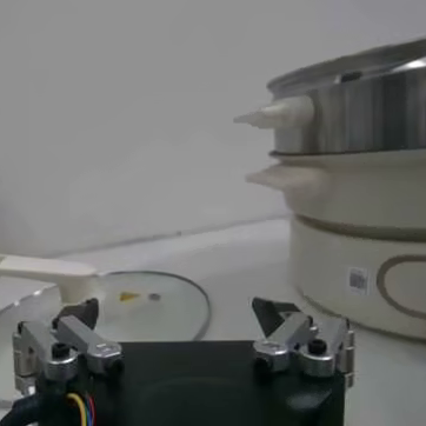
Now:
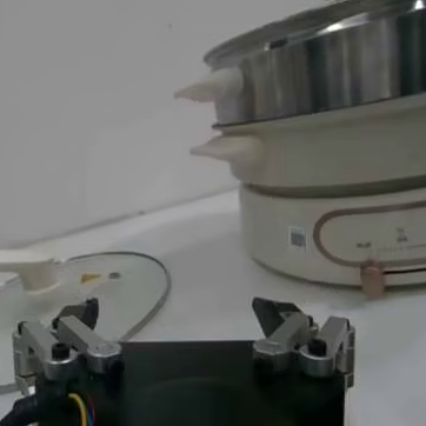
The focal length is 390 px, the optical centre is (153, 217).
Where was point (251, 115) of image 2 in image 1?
[315, 147]
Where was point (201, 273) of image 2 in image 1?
[244, 304]
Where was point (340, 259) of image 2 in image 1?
[407, 308]
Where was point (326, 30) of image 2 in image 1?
[407, 66]
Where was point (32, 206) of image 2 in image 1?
[71, 217]
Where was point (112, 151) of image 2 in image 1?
[156, 169]
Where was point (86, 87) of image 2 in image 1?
[137, 104]
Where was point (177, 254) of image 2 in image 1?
[217, 281]
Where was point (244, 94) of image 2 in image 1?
[311, 125]
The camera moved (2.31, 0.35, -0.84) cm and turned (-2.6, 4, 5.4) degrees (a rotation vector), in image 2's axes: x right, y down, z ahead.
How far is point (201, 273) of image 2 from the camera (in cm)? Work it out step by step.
In image 1: (244, 304)
Lens distortion: small
With the camera's turn undone = (244, 304) rotated by (2.6, -4, -5.4) degrees = (222, 277)
Disparity in x = 222 - 201 = 21 px
Pixels from centre = 222 - 153 = 69 px
Depth = (focal length · move right - pixels from centre · move ahead) / disparity = (390 · 2.31 - 69 · (-0.84)) / 21 = (900.9 - (-57.96)) / 21 = 958.86 / 21 = 45.7 cm
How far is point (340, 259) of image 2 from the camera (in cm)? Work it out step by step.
In image 1: (407, 308)
Lens distortion: small
With the camera's turn undone = (407, 308) rotated by (2.6, -4, -5.4) degrees = (374, 264)
Disparity in x = 374 - 340 = 34 px
Pixels from centre = 374 - 153 = 221 px
Depth = (focal length · move right - pixels from centre · move ahead) / disparity = (390 · 2.31 - 221 · (-0.84)) / 34 = (900.9 - (-185.64)) / 34 = 1086.54 / 34 = 32.0 cm
